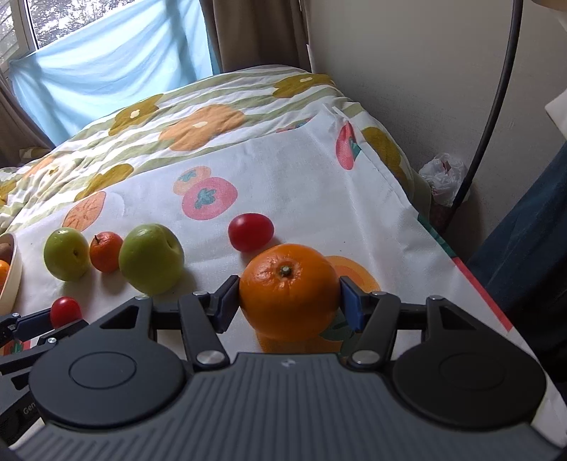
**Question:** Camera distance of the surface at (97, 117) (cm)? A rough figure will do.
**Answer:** 120 cm

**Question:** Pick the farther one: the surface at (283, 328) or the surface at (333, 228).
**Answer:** the surface at (333, 228)

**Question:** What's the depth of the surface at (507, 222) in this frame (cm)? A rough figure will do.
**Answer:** 27 cm

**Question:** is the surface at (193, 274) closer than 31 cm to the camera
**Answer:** yes

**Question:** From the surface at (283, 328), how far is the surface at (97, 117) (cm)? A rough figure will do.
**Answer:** 171 cm

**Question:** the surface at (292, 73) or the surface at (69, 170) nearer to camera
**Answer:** the surface at (69, 170)

